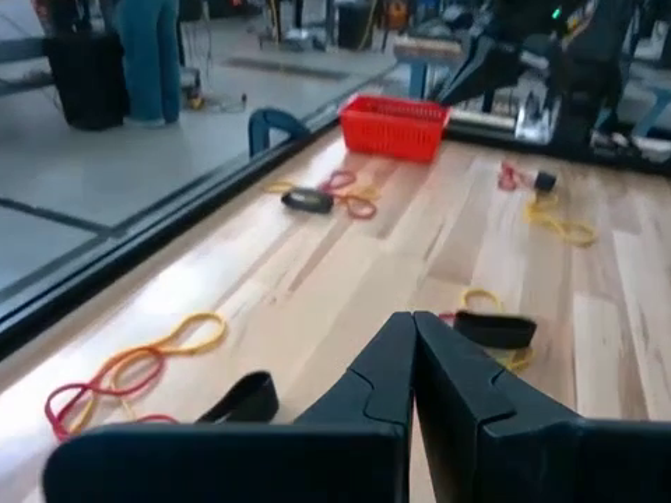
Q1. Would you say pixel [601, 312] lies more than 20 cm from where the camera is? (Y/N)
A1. Y

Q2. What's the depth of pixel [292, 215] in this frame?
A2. 48.9 cm.

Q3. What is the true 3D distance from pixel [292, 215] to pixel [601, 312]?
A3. Approximately 31.0 cm.

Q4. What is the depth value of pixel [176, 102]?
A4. Its depth is about 343.7 cm.

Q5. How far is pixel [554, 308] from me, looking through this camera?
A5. I'd estimate 36.2 cm.

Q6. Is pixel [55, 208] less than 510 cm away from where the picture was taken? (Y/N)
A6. Y

